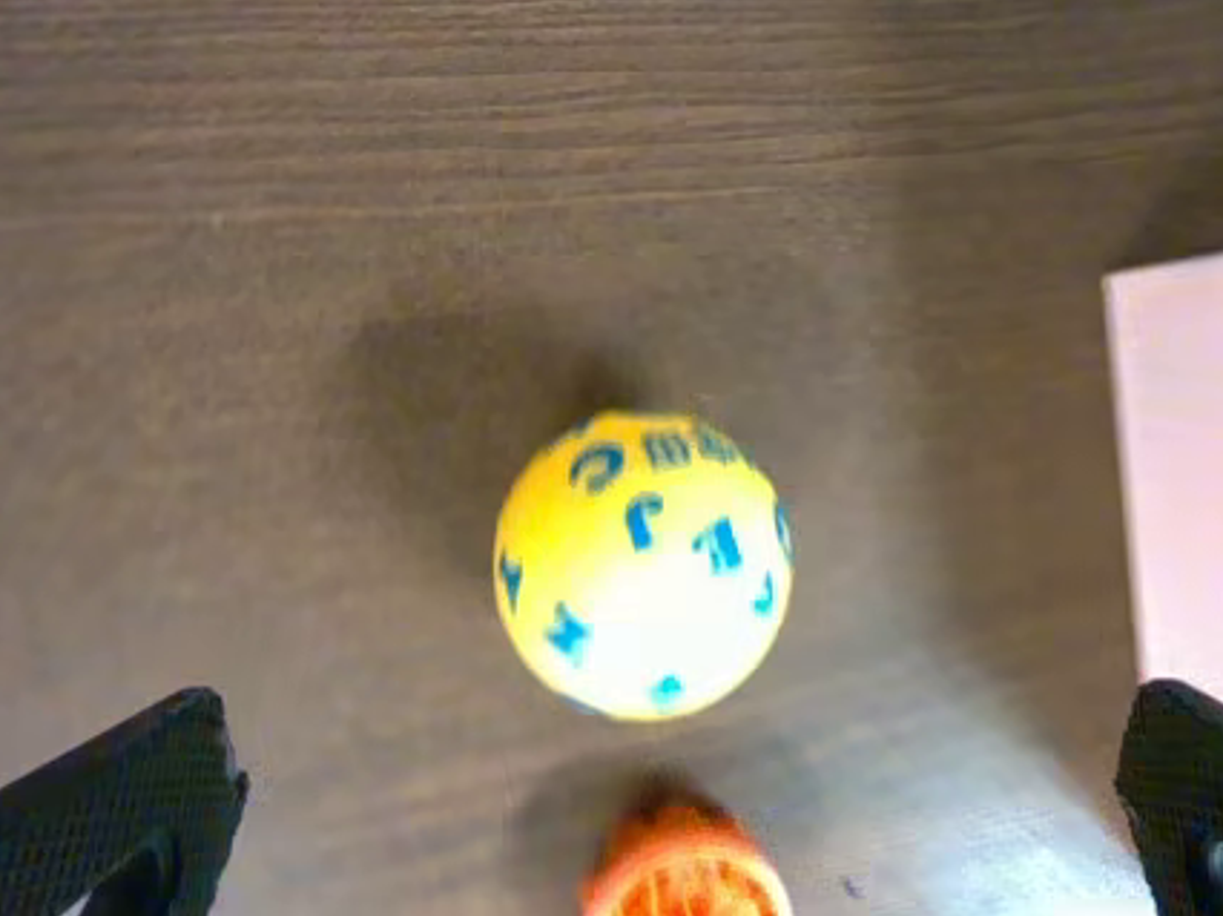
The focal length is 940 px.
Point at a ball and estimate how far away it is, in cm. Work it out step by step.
Pixel: (644, 549)
Edges: (643, 414), (643, 719)
Apparent span = 719 - 414 = 305 px
True span ~ 6.4 cm
Distance = focal length * true span / apparent span = 940 * 6.4 / 305 = 19.7 cm
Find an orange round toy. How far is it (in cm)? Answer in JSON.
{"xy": [690, 874], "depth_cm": 22.7}
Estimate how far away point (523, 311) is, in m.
0.240
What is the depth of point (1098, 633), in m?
0.273
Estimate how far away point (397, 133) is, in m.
0.233
